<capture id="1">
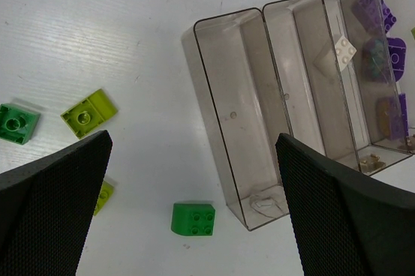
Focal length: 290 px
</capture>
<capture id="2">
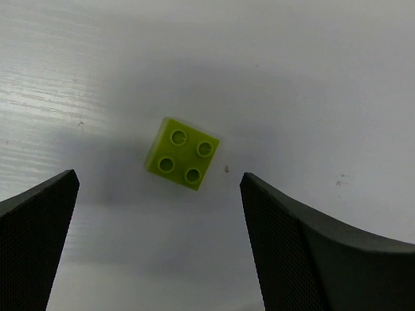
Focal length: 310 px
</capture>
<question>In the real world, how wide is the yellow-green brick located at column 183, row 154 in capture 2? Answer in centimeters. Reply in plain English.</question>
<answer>Maybe 3.4 cm.</answer>
